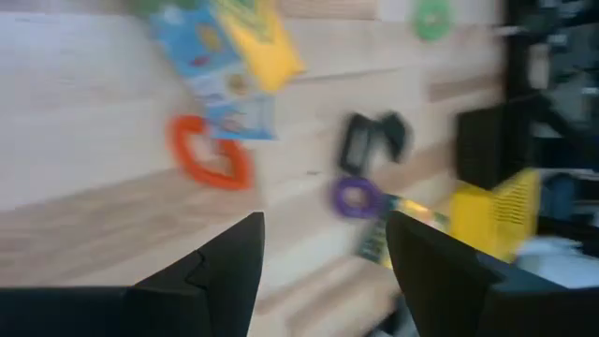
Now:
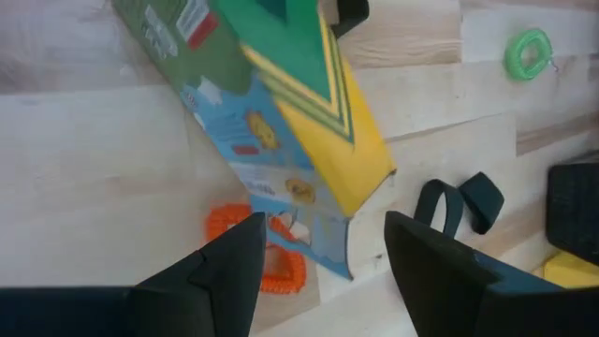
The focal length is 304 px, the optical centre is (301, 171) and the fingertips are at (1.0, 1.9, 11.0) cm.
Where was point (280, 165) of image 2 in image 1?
[223, 68]
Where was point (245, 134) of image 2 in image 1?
[198, 45]
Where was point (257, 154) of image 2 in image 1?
[208, 61]
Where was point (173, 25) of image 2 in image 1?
out of view
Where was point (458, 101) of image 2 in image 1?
[375, 52]
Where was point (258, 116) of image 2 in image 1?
[206, 27]
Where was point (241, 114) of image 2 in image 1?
[194, 31]
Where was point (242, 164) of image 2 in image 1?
[197, 77]
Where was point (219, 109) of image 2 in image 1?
[177, 27]
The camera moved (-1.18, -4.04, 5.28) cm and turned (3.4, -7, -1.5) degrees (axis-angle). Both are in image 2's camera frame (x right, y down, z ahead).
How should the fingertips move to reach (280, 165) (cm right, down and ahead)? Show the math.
In image 1: (223, 68)
Lens distortion: small
With the camera's turn undone = (223, 68) rotated by (-3.4, 7, 1.5) degrees = (265, 88)
Shift in y = 88 - 165 = -77 px
Pixels from centre = 88 - 171 = -83 px
Depth = (focal length * move down - pixels from centre * move ahead) / shift = (304 * (-4.04) - (-83) * 5.28) / (-77) = (-1228.16 - (-438.24)) / (-77) = -789.92 / (-77) = 10.3 cm
Right of the camera = (x - centre x) * depth / focal length = (280 - 301) * 10.3 / 304 = -0.7 cm
Down from the camera = (y - centre y) * depth / focal length = (165 - 171) * 10.3 / 304 = -0.2 cm
Offset = (right, down, depth) - fingertips = (-0.7, -0.2, 10.3) - (1.0, 1.9, 11.0) = (-1.7, -2.1, -0.7) cm
Would the fingertips close on that exact spot? no
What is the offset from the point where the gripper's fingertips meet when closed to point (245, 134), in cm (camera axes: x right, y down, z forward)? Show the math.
In image 1: (198, 45)
Lens distortion: small
With the camera's turn undone = (198, 45) rotated by (-3.4, 7, 1.5) degrees = (243, 67)
Shift in y = 67 - 134 = -67 px
Pixels from centre = 67 - 171 = -104 px
Depth = (focal length * move down - pixels from centre * move ahead) / shift = (304 * (-4.04) - (-104) * 5.28) / (-67) = (-1228.16 - (-549.12)) / (-67) = -679.04 / (-67) = 10.1 cm
Right of the camera = (x - centre x) * depth / focal length = (245 - 301) * 10.1 / 304 = -1.9 cm
Down from the camera = (y - centre y) * depth / focal length = (134 - 171) * 10.1 / 304 = -1.2 cm
Offset = (right, down, depth) - fingertips = (-1.9, -1.2, 10.1) - (1.0, 1.9, 11.0) = (-2.9, -3.1, -0.9) cm
Would the fingertips close on that exact spot? no
